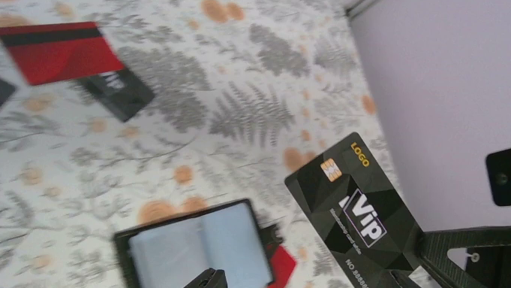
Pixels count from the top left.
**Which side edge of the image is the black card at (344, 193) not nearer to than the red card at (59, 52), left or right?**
left

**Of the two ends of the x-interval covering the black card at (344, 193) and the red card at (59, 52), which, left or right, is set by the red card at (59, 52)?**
left

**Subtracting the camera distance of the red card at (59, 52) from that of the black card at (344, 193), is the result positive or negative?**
negative

